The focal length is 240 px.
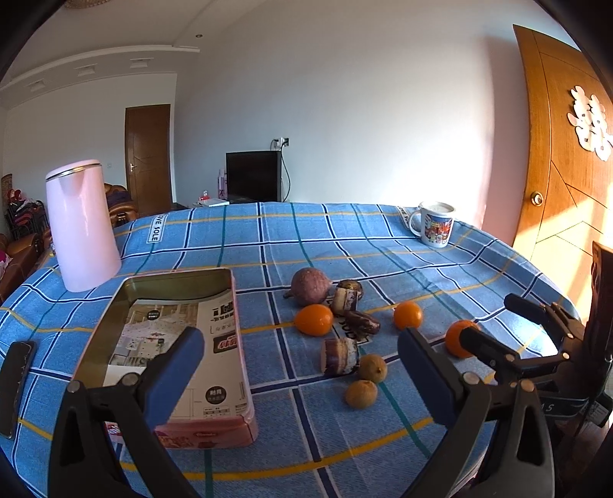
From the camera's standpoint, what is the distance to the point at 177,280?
26.8cm

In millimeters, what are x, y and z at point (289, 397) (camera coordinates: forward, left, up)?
(173, 9, -113)

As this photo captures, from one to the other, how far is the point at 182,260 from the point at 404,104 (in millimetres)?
1357

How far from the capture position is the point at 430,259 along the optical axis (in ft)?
1.427

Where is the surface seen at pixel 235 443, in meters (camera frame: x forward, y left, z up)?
(0.122, 0.045, -0.126)

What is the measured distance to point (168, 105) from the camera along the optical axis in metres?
3.087

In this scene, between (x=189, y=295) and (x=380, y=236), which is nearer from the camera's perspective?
(x=189, y=295)

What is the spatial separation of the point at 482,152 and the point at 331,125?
0.982 m

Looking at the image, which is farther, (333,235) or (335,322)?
(333,235)

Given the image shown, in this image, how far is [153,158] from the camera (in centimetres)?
335.1

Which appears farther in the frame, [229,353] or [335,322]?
[335,322]

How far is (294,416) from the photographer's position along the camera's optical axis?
156mm

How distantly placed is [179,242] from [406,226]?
1.792ft

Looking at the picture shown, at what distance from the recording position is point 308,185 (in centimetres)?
169.6

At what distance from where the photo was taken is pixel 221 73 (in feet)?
6.604

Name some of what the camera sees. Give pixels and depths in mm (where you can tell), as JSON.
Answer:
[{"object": "round purple fruit", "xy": [310, 285], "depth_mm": 272}, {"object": "pink kettle", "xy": [82, 226]}, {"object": "dark phone", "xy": [17, 383]}, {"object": "lidded cartoon mug", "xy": [435, 224], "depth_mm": 481}, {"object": "open pink tin box", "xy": [245, 383], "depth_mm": 138}, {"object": "wooden door", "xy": [555, 172]}]

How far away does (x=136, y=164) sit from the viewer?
3.130m

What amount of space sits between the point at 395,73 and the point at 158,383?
1576 mm
